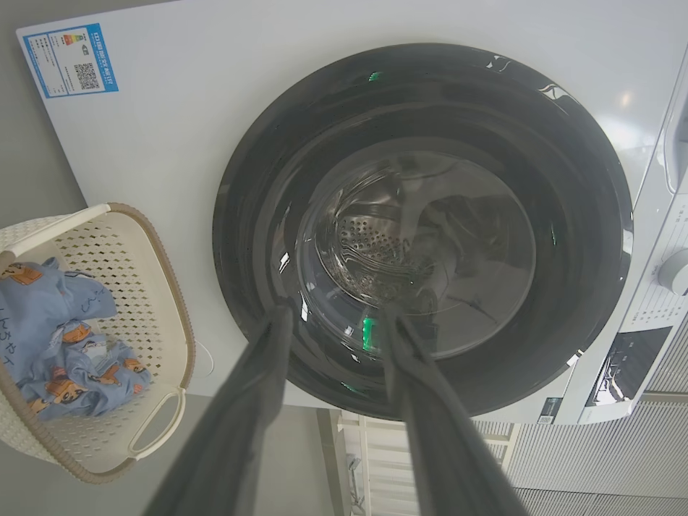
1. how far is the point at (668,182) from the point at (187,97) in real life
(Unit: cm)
52.7 centimetres
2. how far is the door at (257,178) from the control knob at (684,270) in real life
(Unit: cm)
50.0 centimetres
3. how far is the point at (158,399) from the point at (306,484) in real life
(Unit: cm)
145.0 centimetres
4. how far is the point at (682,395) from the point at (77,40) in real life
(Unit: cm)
257.0 centimetres
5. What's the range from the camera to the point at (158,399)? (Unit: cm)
49.7 centimetres
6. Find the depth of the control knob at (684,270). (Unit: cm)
39.6 centimetres
